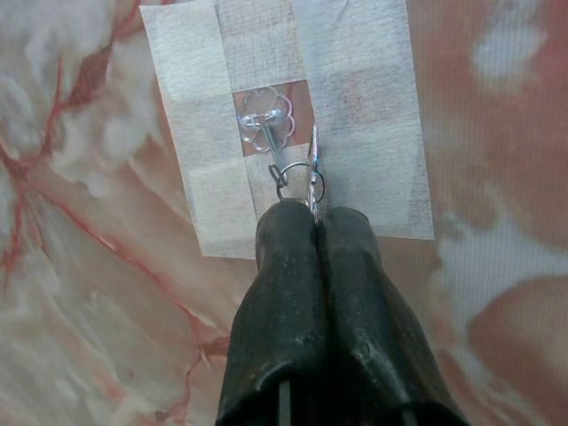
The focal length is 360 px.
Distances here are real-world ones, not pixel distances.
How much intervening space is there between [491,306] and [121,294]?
185mm

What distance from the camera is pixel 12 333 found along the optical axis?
11.06 inches

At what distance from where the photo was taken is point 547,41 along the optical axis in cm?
9.2

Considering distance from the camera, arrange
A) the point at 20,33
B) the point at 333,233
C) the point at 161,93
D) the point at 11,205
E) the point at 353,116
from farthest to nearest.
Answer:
the point at 11,205, the point at 20,33, the point at 161,93, the point at 353,116, the point at 333,233

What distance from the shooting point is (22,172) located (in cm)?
20.5

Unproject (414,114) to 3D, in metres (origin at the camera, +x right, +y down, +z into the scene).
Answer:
(0.040, -0.030, 0.110)

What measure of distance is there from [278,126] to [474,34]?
0.066 m

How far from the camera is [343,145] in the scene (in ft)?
0.399

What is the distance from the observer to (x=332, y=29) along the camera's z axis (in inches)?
4.37

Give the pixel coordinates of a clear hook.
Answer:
(266, 121)

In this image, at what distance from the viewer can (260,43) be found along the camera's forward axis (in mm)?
122

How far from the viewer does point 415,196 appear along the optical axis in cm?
11.8

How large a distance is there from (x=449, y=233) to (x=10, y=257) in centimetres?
27.5

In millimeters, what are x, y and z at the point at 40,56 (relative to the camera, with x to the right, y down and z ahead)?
(-117, -74, 169)

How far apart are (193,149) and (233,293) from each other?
0.222ft

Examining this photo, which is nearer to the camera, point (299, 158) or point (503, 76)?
point (503, 76)

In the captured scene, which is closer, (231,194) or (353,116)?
(353,116)

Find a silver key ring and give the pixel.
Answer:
(314,185)

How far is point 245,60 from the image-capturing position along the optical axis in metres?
0.126
